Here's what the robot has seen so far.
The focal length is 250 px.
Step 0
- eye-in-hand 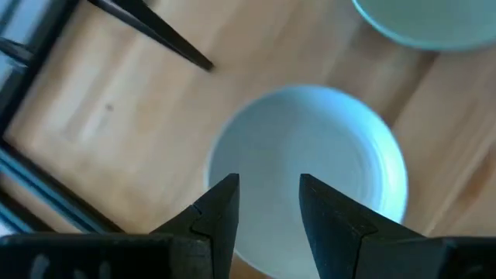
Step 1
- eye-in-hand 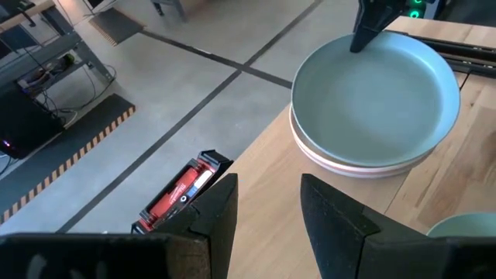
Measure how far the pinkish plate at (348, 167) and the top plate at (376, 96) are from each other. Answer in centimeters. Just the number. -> 10.6
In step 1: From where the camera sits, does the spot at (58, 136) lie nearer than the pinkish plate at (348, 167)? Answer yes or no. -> No.
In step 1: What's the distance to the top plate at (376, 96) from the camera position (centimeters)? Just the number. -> 32.0
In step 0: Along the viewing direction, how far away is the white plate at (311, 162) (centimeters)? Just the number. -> 27.3
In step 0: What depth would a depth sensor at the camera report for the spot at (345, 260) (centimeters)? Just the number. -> 6.7
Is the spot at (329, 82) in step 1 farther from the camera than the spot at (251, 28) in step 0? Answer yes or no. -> Yes.
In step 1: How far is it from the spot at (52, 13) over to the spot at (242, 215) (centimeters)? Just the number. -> 281.5
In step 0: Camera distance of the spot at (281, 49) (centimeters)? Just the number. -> 28.5
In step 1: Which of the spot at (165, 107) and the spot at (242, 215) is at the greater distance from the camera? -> spot at (165, 107)
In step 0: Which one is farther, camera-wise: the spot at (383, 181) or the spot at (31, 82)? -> spot at (31, 82)
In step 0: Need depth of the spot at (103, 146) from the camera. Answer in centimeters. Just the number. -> 31.1
